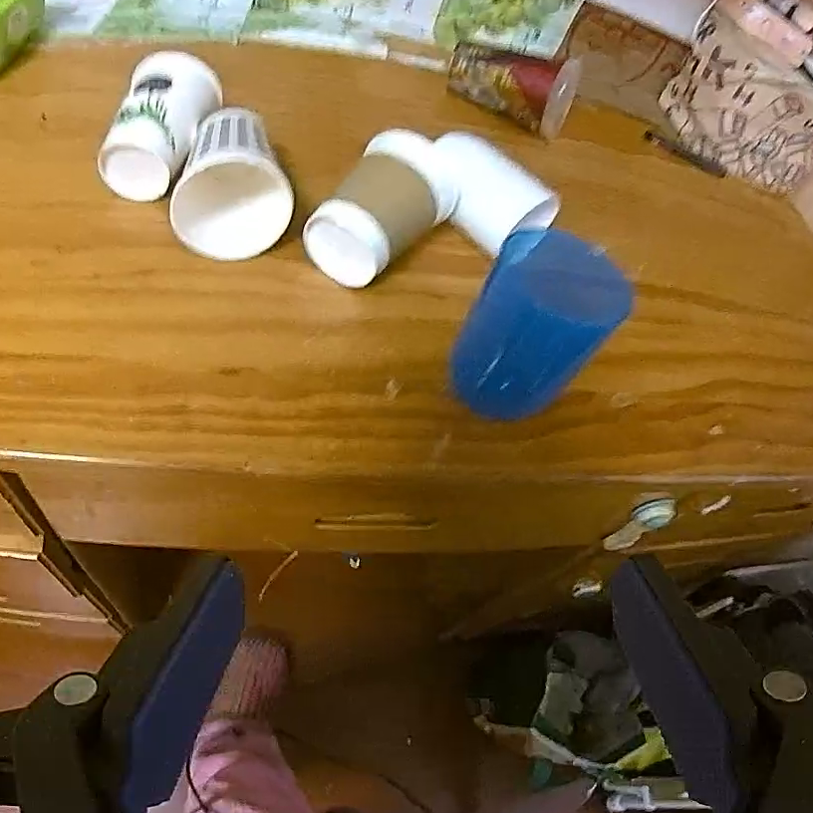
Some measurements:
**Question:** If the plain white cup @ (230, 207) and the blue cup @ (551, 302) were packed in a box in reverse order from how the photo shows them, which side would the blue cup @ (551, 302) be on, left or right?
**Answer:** left

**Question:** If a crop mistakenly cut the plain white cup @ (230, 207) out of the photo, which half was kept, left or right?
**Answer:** right

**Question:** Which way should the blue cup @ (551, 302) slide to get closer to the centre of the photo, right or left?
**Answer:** left

